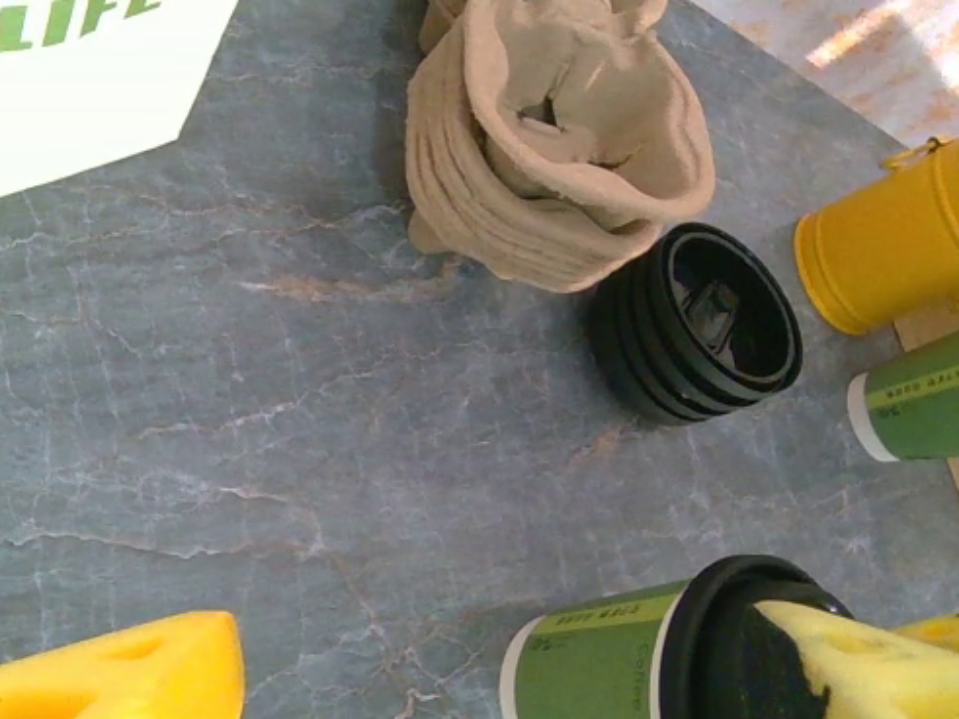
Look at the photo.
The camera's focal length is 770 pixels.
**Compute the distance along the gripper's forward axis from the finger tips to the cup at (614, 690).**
104 mm more.

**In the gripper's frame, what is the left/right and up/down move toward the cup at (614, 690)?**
You'd move 41 mm to the right and 127 mm down.

